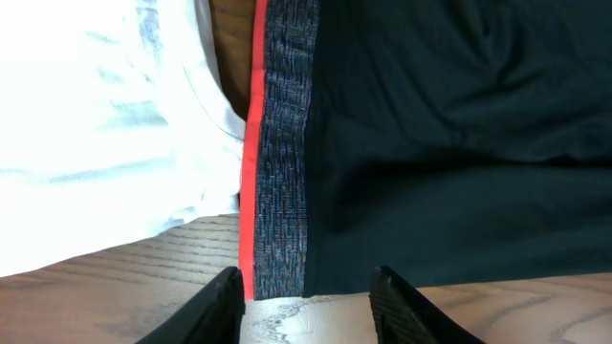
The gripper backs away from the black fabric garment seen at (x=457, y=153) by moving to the left.
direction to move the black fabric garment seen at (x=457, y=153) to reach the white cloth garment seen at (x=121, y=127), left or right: left
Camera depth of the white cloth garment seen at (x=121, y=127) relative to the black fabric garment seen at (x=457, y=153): closer.
